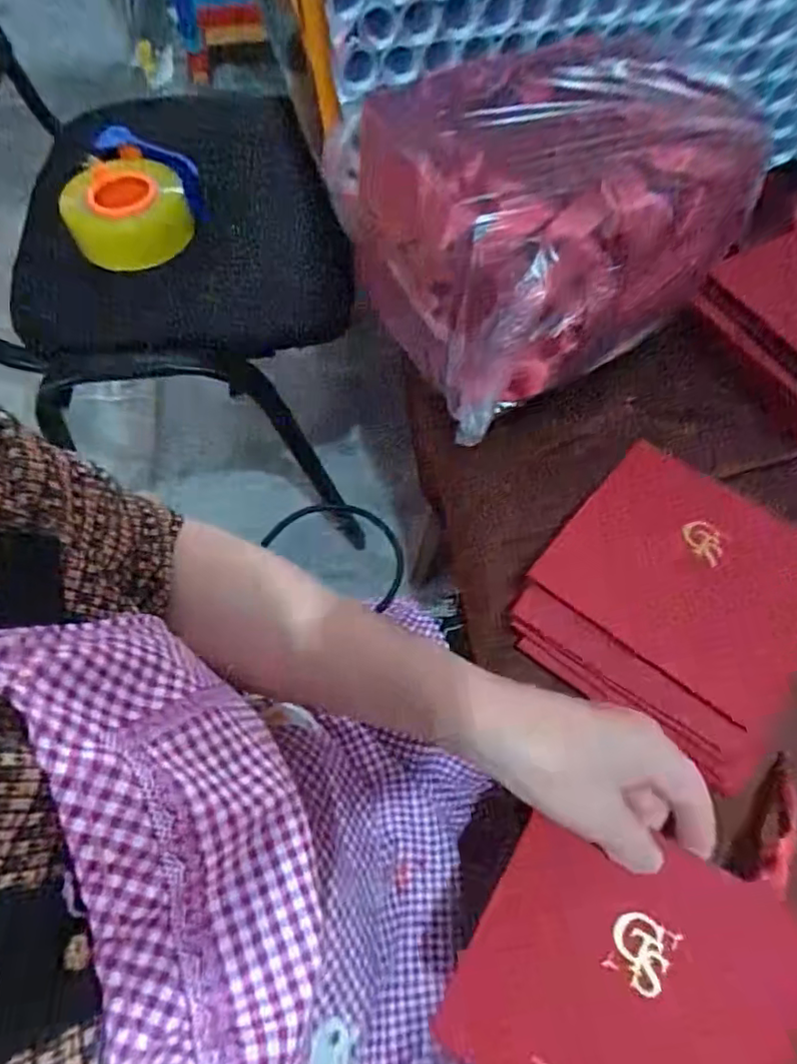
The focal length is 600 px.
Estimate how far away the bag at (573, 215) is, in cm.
42.2
